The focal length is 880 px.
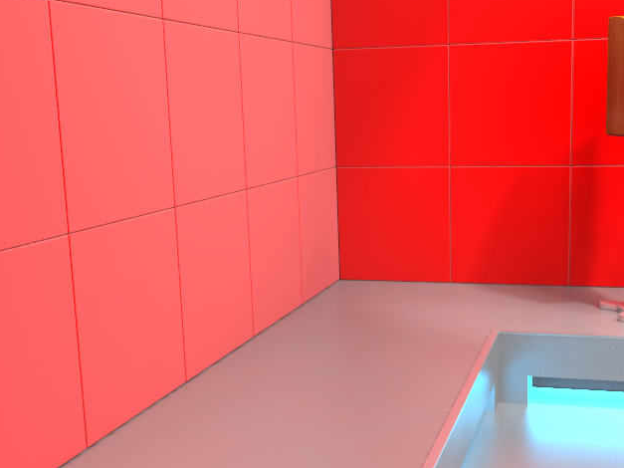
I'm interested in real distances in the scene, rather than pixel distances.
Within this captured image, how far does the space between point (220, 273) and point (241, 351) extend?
0.28 metres

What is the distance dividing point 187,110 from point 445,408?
43.0 inches

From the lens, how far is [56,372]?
1.95 metres

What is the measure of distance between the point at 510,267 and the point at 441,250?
0.99ft

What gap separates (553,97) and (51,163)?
2.24 metres

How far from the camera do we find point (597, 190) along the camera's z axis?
11.5 feet

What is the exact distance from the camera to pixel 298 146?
3393 millimetres

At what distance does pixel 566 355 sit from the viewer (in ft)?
9.42

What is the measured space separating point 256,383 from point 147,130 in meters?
0.75

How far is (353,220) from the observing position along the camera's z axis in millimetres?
3870

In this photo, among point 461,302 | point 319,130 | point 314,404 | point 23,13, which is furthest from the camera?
point 319,130

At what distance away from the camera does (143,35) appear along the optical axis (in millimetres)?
2293

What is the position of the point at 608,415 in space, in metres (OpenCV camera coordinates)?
(0.96, 0.59, 2.80)

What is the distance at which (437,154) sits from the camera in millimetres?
3708

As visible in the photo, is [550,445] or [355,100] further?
[355,100]

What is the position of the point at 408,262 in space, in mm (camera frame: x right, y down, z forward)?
(420, 123, 3817)

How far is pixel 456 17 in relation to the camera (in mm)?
3603

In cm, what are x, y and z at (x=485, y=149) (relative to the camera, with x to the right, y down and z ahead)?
(72, -35, 364)

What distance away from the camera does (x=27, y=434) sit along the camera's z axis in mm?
1854

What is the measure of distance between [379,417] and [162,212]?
793mm

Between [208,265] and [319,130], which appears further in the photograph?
[319,130]

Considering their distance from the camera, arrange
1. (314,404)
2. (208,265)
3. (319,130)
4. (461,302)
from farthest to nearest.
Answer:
(319,130), (461,302), (208,265), (314,404)

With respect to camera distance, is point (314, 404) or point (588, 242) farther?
point (588, 242)
